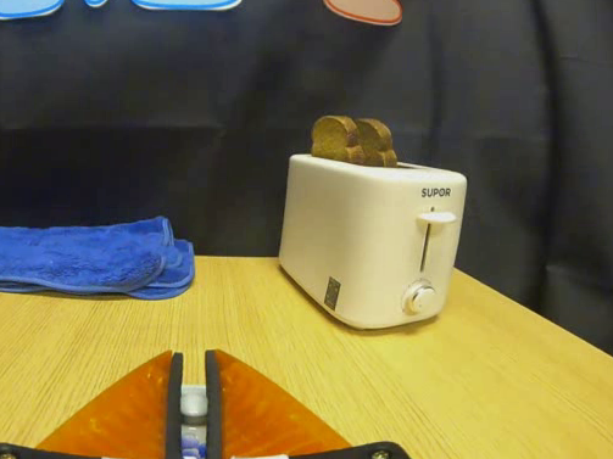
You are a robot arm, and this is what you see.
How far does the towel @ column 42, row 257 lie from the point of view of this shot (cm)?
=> 35.1 centimetres.
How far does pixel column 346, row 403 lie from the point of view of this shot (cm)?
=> 25.1 centimetres.
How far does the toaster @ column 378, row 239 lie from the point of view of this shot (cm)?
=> 32.6 centimetres.
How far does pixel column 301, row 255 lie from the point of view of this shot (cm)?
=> 43.6 centimetres.
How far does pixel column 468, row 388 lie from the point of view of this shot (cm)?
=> 26.8 centimetres.
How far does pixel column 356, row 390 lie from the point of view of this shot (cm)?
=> 26.8 centimetres.
